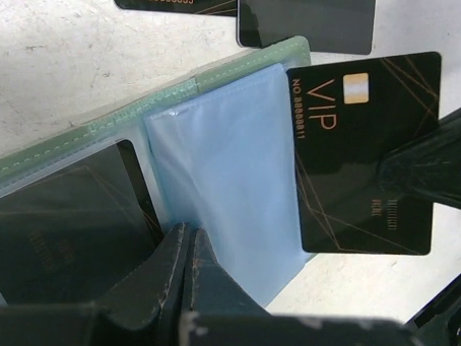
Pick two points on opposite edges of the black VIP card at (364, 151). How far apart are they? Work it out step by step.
Physical span: about 8.0 cm
Opposite edges: (364, 61), (364, 252)
Apparent span = 252 - 61 = 191 px
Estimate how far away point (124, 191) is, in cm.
13.2
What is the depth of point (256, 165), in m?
0.154
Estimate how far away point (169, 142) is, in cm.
13.3
